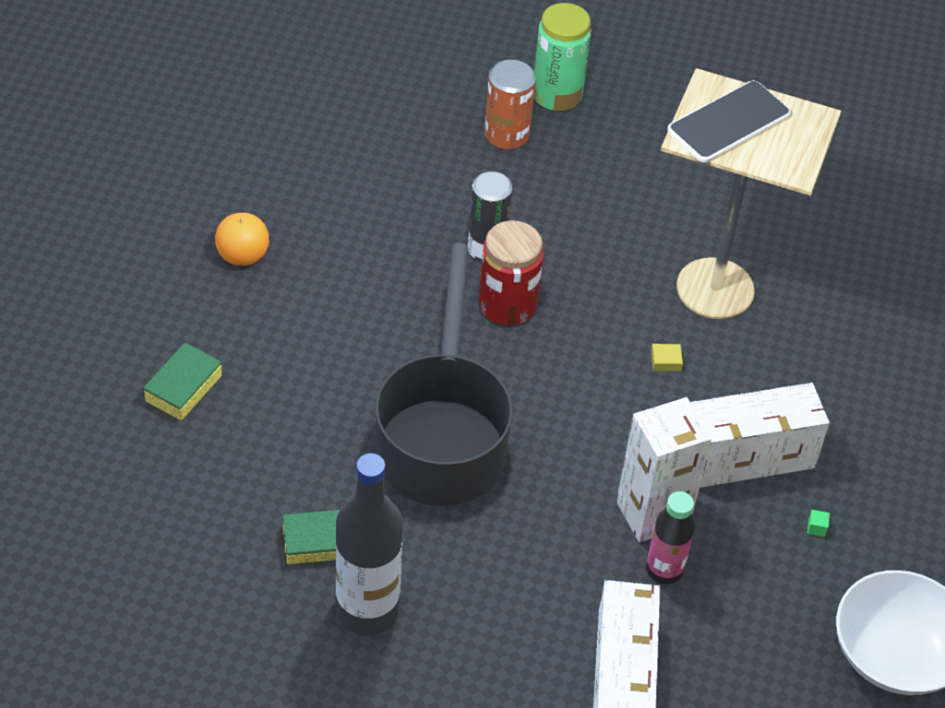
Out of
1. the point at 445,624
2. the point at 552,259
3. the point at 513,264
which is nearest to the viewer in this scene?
the point at 445,624

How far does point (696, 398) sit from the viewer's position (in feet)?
8.661

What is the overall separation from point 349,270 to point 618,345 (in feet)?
1.257

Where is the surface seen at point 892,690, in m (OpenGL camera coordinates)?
(0.490, -0.393, -2.338)

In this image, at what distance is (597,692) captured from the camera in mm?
2305

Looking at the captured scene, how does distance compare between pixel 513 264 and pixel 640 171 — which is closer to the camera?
pixel 513 264

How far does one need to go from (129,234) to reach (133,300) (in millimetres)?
118

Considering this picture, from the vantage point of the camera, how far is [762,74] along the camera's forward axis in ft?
9.938

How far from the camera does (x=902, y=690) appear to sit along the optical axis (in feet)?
7.645

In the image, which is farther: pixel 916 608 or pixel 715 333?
pixel 715 333

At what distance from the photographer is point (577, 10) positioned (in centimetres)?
286.8

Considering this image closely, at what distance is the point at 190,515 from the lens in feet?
8.152

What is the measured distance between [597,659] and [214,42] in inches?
46.32

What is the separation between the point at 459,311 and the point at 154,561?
1.640ft

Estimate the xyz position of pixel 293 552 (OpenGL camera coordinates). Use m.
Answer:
(-0.216, -0.241, -2.429)

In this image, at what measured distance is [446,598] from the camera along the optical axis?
7.974 feet

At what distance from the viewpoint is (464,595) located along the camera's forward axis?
243.5cm
